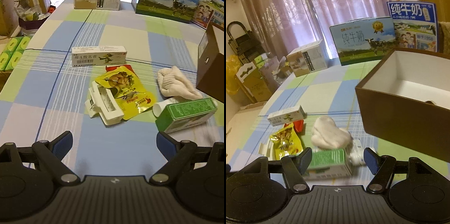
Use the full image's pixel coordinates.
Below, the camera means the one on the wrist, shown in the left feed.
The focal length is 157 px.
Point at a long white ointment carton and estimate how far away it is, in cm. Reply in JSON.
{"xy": [99, 56], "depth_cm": 34.4}
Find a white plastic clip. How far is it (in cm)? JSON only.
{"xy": [105, 105], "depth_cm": 26.5}
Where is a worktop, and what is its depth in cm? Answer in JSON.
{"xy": [98, 25], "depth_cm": 48.1}
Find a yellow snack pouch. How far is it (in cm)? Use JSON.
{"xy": [125, 88], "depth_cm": 29.6}
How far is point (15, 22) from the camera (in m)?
0.932
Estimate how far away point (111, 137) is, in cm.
25.6
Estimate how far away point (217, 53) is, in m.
0.282
